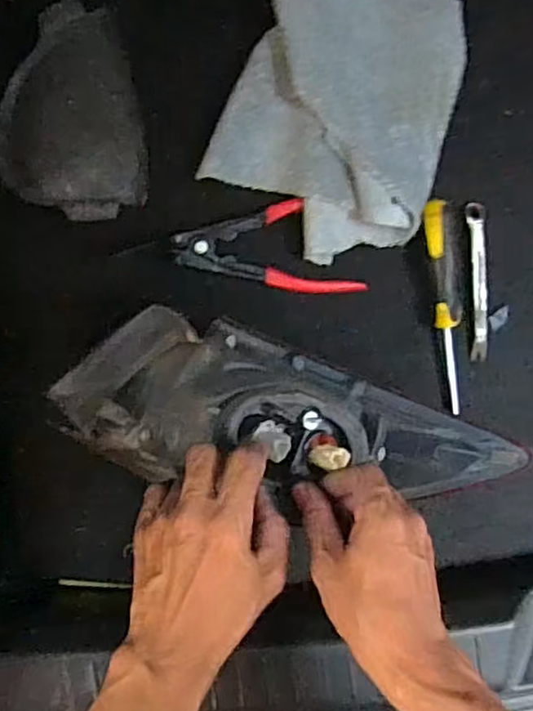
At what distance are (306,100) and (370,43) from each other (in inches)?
2.88

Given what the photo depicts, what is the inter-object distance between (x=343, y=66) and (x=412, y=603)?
0.431 metres

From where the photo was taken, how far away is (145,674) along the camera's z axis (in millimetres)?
366

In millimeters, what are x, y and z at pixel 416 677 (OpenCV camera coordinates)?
(88, 189, 382)

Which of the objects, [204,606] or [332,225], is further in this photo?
[332,225]

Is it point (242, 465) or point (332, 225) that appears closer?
point (242, 465)

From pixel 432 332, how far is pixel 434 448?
0.120 meters

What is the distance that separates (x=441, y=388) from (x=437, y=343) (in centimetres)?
4.2

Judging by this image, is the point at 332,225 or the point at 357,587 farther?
the point at 332,225

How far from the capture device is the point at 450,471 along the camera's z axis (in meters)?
0.542

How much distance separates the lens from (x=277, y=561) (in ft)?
1.363

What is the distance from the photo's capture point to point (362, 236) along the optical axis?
596 millimetres

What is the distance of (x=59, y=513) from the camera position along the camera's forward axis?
0.581 metres

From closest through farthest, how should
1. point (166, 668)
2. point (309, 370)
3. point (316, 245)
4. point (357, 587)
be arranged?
point (166, 668) < point (357, 587) < point (309, 370) < point (316, 245)

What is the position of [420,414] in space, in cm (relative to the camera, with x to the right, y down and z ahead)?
(12.9, 5.0, 55.0)

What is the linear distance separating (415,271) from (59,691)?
0.454 m

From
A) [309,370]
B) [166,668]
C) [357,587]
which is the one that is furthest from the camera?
[309,370]

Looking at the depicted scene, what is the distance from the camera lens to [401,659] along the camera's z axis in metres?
0.387

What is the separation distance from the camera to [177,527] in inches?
15.68

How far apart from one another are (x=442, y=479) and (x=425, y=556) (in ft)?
0.435

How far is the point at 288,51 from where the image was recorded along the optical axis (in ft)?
1.844

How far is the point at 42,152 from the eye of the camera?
0.538 m

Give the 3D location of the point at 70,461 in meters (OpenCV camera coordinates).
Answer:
(-0.178, 0.096, 0.589)
